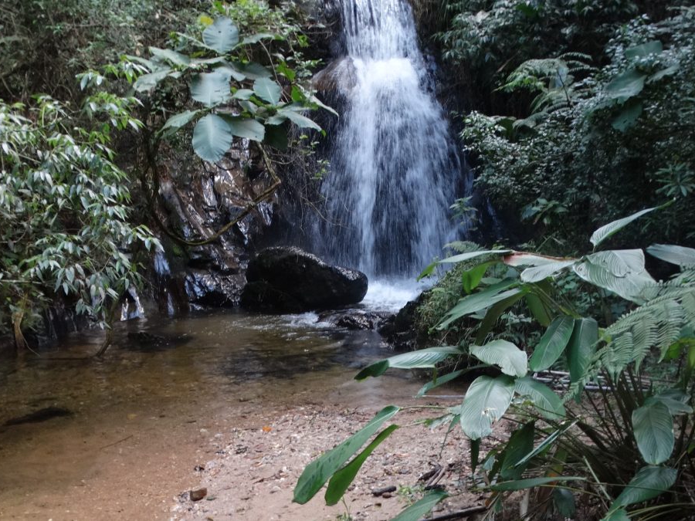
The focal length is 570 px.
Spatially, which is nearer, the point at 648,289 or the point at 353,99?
the point at 648,289

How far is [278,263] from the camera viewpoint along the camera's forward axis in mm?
9331

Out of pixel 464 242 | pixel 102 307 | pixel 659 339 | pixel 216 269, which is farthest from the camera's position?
pixel 216 269

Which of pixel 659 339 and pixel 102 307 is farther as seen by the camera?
pixel 102 307

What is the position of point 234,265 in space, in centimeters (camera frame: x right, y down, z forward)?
(-211, 9, 1044)

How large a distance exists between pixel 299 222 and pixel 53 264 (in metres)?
7.57

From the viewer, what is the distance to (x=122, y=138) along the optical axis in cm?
647

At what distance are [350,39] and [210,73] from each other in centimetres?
982

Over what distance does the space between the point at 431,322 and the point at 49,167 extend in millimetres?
3557

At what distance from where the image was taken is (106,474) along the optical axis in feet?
11.1

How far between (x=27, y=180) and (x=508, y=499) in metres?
3.81

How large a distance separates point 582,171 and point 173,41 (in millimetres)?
3750

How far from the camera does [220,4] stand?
4221mm

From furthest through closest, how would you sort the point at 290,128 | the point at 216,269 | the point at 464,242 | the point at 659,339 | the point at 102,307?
1. the point at 216,269
2. the point at 290,128
3. the point at 102,307
4. the point at 464,242
5. the point at 659,339

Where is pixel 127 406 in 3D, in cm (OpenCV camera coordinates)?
(-181, 120, 457)

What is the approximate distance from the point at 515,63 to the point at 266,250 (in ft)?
16.4

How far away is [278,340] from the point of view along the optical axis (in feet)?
22.9

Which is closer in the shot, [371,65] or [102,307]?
[102,307]

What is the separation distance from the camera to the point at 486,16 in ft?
28.9

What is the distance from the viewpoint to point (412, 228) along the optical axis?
1054cm

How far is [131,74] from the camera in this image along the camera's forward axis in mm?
4394

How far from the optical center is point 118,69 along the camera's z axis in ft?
15.7

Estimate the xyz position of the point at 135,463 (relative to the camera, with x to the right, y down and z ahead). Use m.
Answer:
(-1.34, 1.28, 3.52)
